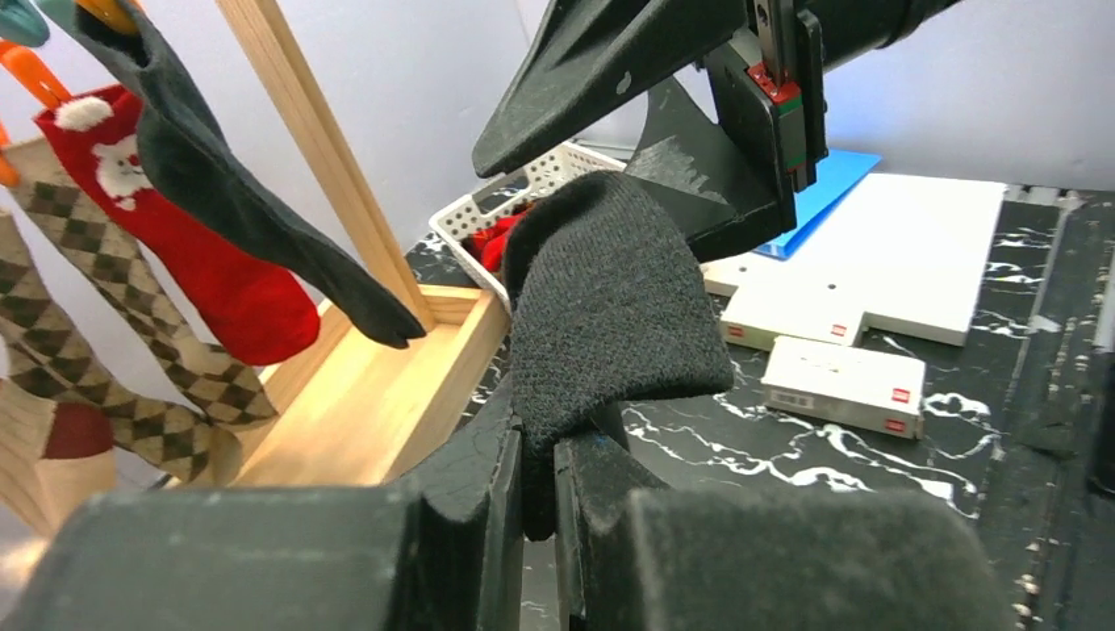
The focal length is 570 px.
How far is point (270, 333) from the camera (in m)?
0.457
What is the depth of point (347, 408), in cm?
62.5
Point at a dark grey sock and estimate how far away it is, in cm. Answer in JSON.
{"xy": [195, 171], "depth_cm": 29.7}
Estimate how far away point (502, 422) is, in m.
0.107
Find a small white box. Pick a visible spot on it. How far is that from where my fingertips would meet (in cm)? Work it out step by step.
Where the fingertips would meet: at (538, 389), depth ≈ 14.9 cm
Small white box: at (850, 387), depth ≈ 43.9 cm
Ahead = object depth - fingertip depth = 43.9 - 14.9 = 29.0 cm
Right of the fingertips ≈ 23.8 cm
Down from the fingertips ≈ 3.4 cm
Total distance = √(ahead² + right² + down²) = √(29.0² + 23.8² + 3.4²) = 37.7 cm
